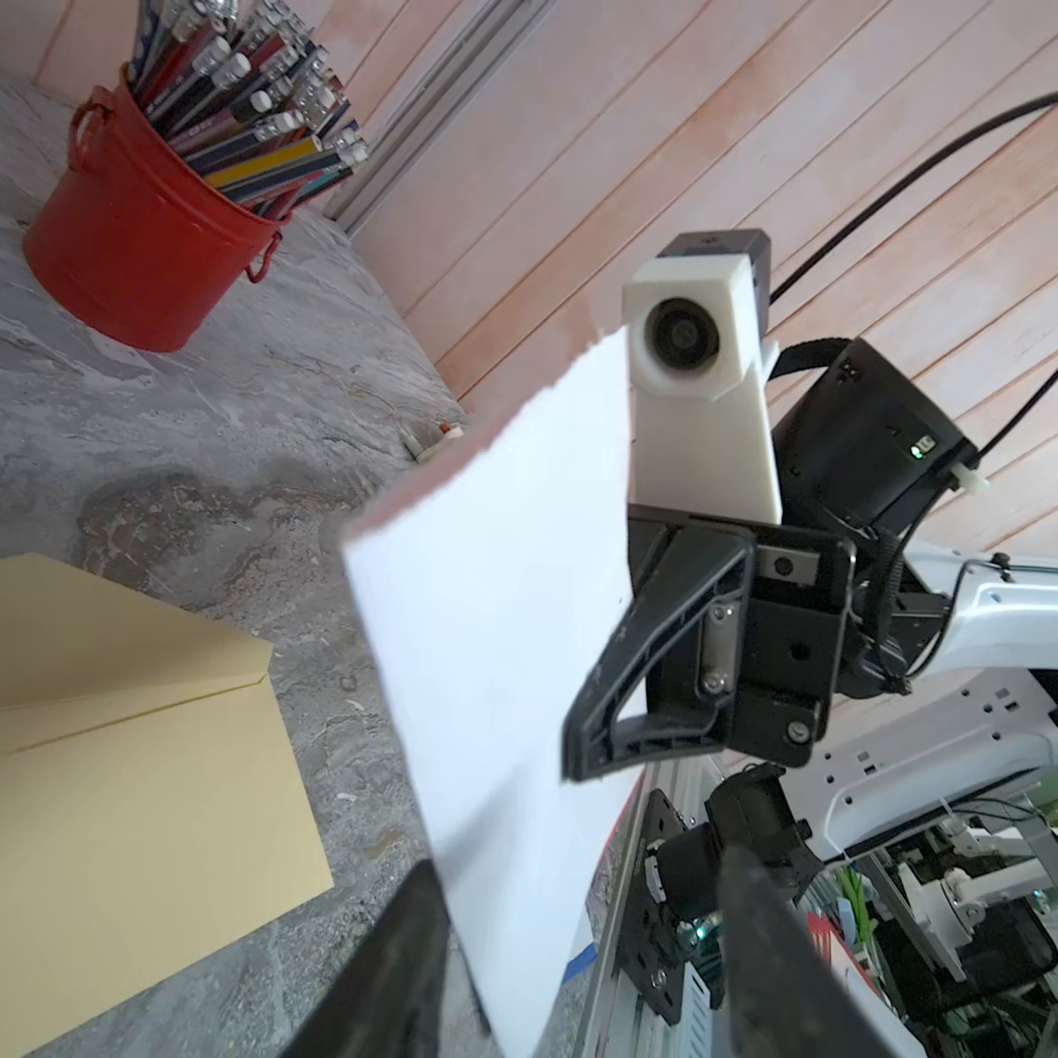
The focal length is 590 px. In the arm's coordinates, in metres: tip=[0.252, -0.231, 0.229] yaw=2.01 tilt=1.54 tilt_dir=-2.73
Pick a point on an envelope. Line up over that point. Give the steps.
Envelope: pixel (34, 821)
Where the gripper would land: (515, 919)
Gap right in the image ~ -0.061 m
Gap up in the image ~ 0.080 m
Image right, in the arm's axes = (cos(yaw), sin(yaw)) = (cos(2.01), sin(2.01)) = (-0.425, 0.905)
Image up, in the arm's axes = (-sin(yaw), cos(yaw)) = (-0.905, -0.425)
Move = gap right * image right + gap up * image up = -0.061 * (-0.425, 0.905) + 0.080 * (-0.905, -0.425) = (-0.046, -0.089) m
New position = tip + move = (0.252, -0.231) + (-0.046, -0.089) = (0.206, -0.320) m
Distance to move = sqrt((-0.046)**2 + (-0.089)**2) = 0.100 m
Lined up before the move (within 0.02 m)? 0.100 >= 0.02, so no
